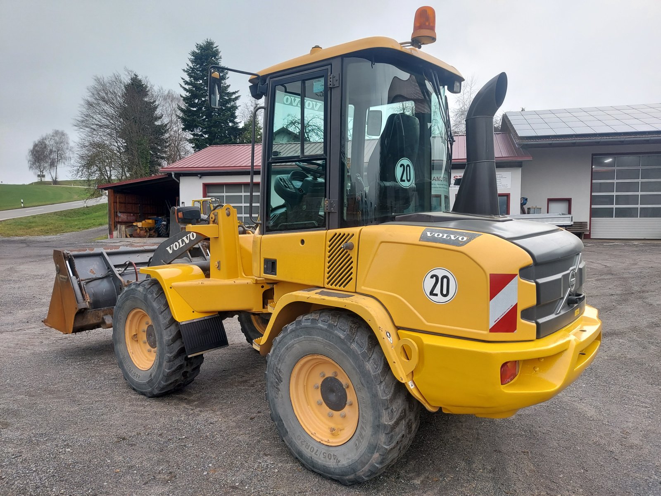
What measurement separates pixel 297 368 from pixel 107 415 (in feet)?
5.90

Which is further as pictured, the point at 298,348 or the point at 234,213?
the point at 234,213

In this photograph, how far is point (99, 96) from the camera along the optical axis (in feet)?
115

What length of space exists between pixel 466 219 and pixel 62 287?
443 cm

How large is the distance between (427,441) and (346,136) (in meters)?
2.18

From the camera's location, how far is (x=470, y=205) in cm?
310

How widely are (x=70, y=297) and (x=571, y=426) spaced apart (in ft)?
16.2

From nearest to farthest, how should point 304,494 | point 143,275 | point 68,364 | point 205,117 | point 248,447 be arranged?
point 304,494 < point 248,447 < point 68,364 < point 143,275 < point 205,117

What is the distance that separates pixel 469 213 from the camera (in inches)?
122

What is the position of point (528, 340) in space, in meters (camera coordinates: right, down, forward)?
(1.02, 0.48, 2.42)

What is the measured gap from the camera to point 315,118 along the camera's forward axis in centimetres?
312

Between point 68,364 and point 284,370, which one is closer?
point 284,370

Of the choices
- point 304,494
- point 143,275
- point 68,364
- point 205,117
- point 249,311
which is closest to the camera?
point 304,494

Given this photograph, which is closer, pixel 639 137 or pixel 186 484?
pixel 186 484

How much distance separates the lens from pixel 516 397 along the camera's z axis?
2371mm

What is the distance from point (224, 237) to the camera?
158 inches

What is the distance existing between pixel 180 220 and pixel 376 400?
242 cm

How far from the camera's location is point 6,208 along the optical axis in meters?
46.7

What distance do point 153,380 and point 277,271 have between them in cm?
160

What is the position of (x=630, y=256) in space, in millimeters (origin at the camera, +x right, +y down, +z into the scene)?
(8686, 257, 13609)

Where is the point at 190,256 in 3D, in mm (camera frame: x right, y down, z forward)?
(-1664, 100, 5578)

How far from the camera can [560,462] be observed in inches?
122

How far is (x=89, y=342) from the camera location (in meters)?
5.98
